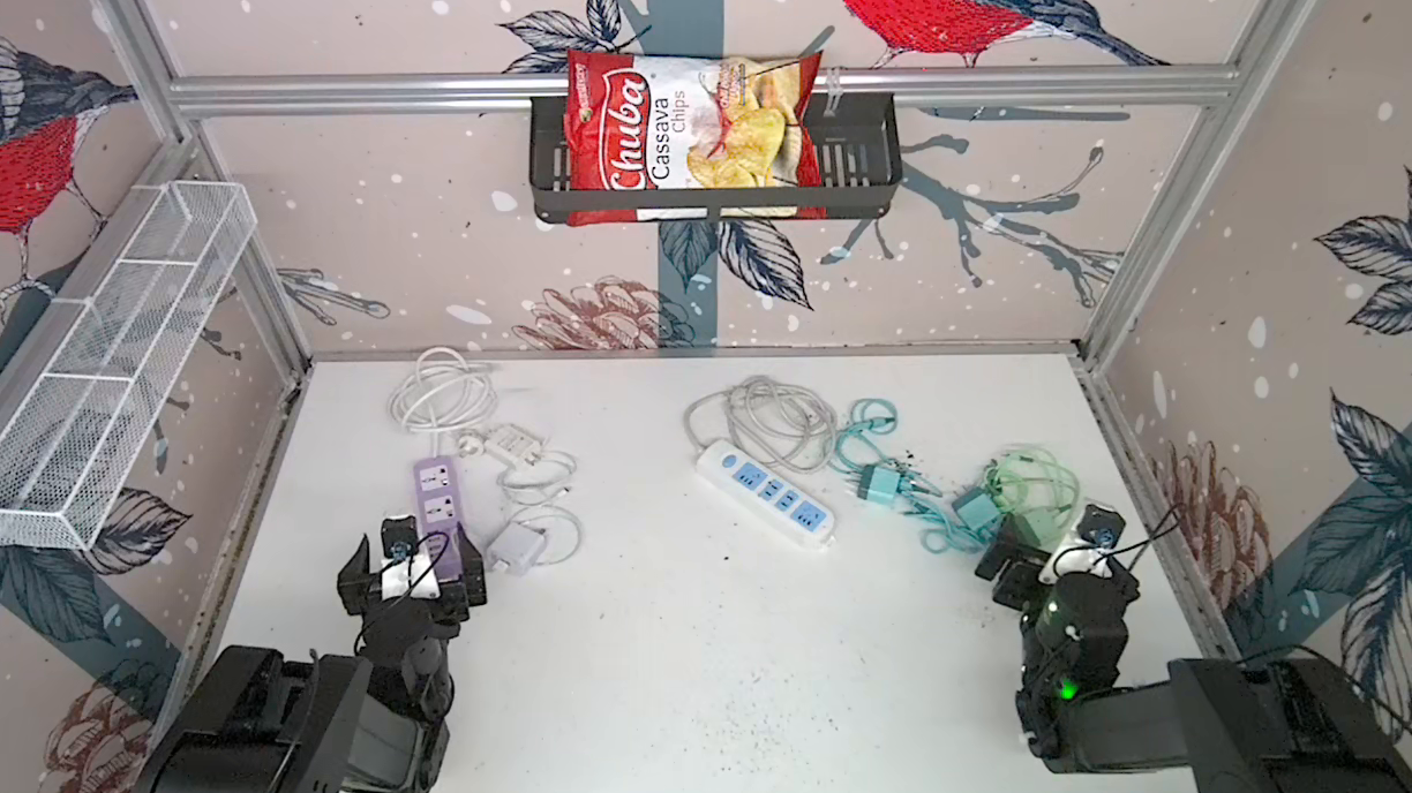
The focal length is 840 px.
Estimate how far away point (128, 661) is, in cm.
89.5
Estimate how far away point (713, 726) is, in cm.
88.6
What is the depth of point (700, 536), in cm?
104.1
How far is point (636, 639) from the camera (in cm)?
95.4
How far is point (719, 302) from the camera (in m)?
1.240
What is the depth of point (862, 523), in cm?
104.5
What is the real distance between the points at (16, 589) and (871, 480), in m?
0.904
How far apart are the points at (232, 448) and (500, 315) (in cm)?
41.3
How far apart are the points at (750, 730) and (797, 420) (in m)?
0.436
